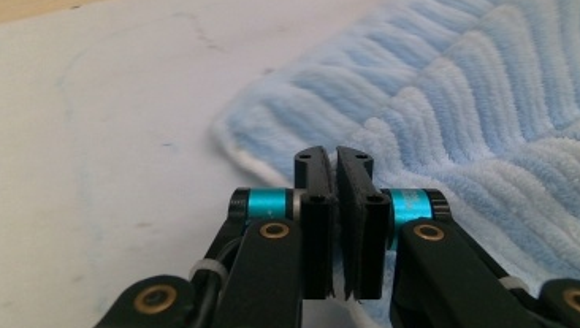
The range from the camera to the spot at pixel <262, 148> is 137mm.
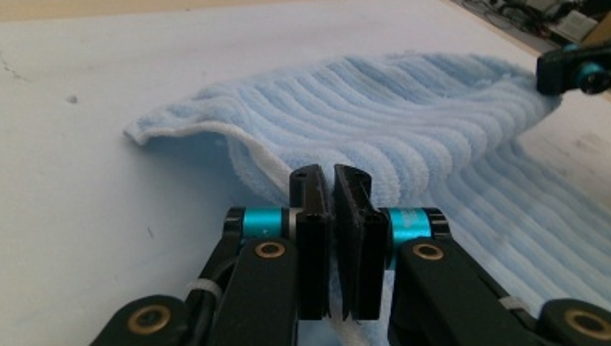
The range from the camera to the spot at pixel <47, 155> is 165mm.
